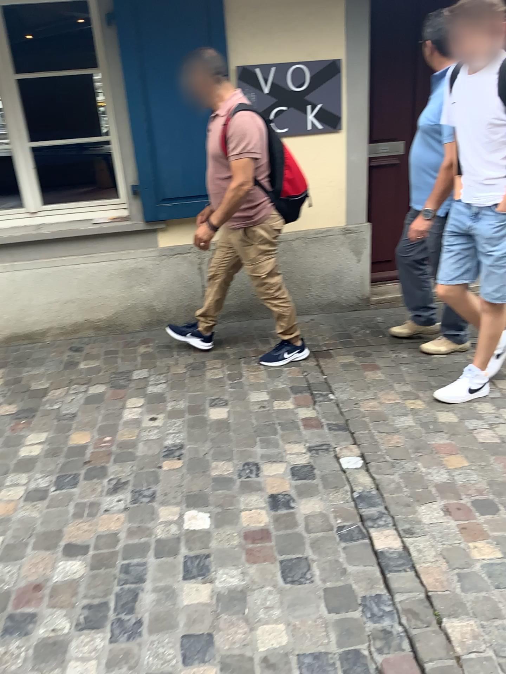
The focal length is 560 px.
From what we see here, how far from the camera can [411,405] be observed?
2.66m

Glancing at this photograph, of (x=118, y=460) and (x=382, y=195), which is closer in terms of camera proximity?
(x=118, y=460)

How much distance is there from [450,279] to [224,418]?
1215 mm

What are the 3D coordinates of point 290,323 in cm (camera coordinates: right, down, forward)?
(21, -3, 305)

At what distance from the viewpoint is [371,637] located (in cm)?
153

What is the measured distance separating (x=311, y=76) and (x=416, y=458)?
2.21 metres

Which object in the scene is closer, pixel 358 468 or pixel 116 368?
pixel 358 468

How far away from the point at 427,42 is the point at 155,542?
220cm

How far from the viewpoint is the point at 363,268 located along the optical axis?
379cm

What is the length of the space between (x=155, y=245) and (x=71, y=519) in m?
1.74

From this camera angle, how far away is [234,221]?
2746 mm

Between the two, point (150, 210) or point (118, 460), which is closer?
point (118, 460)

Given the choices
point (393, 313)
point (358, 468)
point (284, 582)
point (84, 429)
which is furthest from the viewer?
point (393, 313)

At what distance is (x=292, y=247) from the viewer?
3537 mm

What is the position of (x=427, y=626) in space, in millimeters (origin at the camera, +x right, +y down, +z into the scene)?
(485, 823, 1555)

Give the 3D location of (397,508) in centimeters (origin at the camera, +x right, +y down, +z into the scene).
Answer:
(52, 64, 200)

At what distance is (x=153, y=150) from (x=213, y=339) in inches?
44.3

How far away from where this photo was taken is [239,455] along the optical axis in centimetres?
234

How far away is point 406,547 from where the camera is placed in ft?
6.00

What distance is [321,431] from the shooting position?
2.48 m

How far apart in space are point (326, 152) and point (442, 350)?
138 cm

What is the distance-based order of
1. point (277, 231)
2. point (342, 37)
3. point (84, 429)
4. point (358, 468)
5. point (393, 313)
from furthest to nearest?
point (393, 313), point (342, 37), point (277, 231), point (84, 429), point (358, 468)

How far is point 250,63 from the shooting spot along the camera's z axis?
10.3ft
